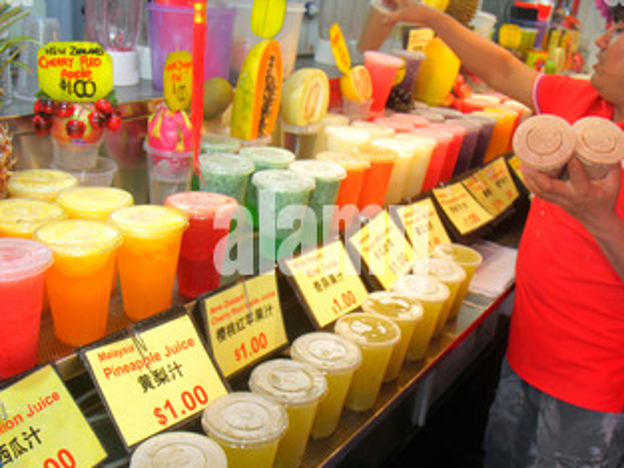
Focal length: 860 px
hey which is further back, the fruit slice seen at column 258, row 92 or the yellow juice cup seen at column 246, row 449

fruit slice

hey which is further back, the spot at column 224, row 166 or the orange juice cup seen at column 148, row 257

spot at column 224, row 166

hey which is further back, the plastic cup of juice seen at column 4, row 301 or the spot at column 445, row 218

spot at column 445, row 218

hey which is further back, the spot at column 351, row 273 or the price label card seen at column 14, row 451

spot at column 351, row 273

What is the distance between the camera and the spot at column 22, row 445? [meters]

0.828

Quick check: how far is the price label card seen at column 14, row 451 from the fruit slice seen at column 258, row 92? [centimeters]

69.9

